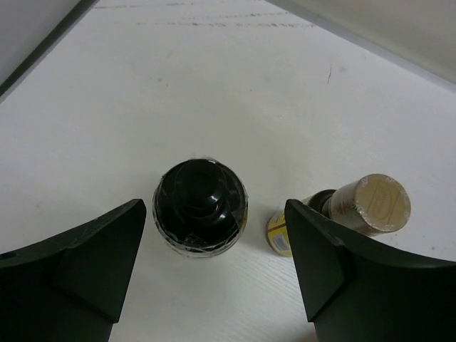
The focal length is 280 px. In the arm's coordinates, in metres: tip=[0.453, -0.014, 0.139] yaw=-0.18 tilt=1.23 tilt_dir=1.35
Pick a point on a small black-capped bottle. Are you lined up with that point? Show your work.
Small black-capped bottle: pixel (200, 196)
Where the gripper would land, going straight down: (213, 205)
Gap right in the picture ~ -0.008 m
Gap up in the picture ~ 0.001 m
Picture right, in the arm's axes = (cos(yaw), sin(yaw)) = (cos(-0.18), sin(-0.18)) = (0.984, -0.179)
Picture up, in the arm's axes = (-sin(yaw), cos(yaw)) = (0.179, 0.984)
Move = gap right * picture right + gap up * picture up = -0.008 * (0.984, -0.179) + 0.001 * (0.179, 0.984) = (-0.008, 0.002) m
New position = tip + move = (0.453, -0.014) + (-0.008, 0.002) = (0.445, -0.012) m
Distance to move = sqrt((-0.008)**2 + 0.002**2) = 0.008 m
Lined up (within 0.02 m)? 0.008 < 0.02, so yes
